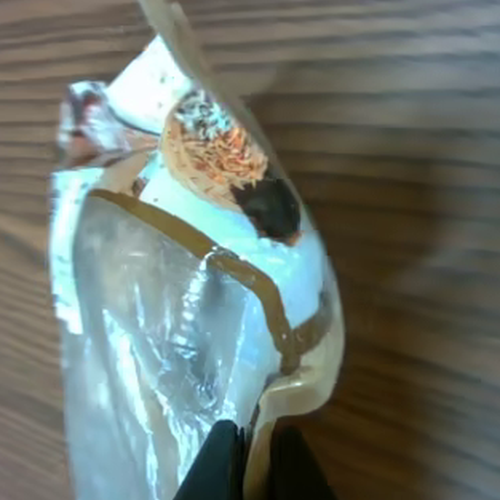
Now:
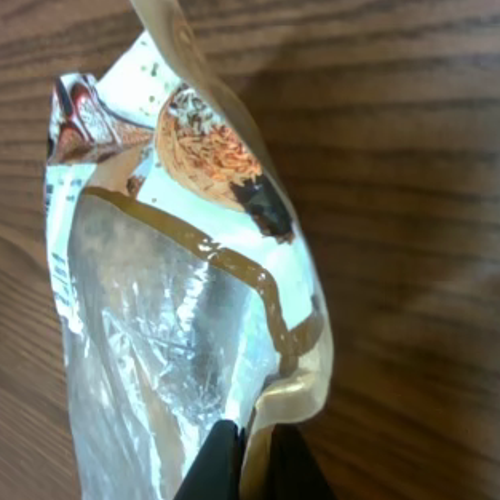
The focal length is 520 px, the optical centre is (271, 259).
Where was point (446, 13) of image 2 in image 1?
[496, 17]
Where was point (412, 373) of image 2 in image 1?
[455, 330]
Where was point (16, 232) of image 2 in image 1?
[10, 218]
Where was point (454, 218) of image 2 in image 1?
[498, 189]
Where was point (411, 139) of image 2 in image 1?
[461, 122]
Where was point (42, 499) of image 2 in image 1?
out of view
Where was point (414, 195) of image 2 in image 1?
[462, 170]
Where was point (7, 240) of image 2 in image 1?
out of view
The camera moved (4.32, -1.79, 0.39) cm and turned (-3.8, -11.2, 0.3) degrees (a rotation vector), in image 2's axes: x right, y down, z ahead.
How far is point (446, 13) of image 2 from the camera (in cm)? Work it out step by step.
In image 1: (496, 17)
Lens distortion: small
Without the rotation = (496, 17) rotated by (3.8, 11.2, -0.3) degrees = (640, -60)
Disparity in x = 640 − 446 = 194 px
Pixels from centre = 640 − 271 = 369 px
Depth = (focal length × move right − pixels from centre × move ahead) / disparity = (520 × 4.32 − 369 × 0.39) / 194 = (2246.4 − 143.91) / 194 = 2102.49 / 194 = 10.8 cm
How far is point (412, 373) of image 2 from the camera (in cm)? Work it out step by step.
In image 1: (455, 330)
Lens distortion: small
Without the rotation = (455, 330) rotated by (3.8, 11.2, -0.3) degrees = (578, 299)
Disparity in x = 578 − 412 = 166 px
Pixels from centre = 578 − 271 = 307 px
Depth = (focal length × move right − pixels from centre × move ahead) / disparity = (520 × 4.32 − 307 × 0.39) / 166 = (2246.4 − 119.73) / 166 = 2126.67 / 166 = 12.8 cm
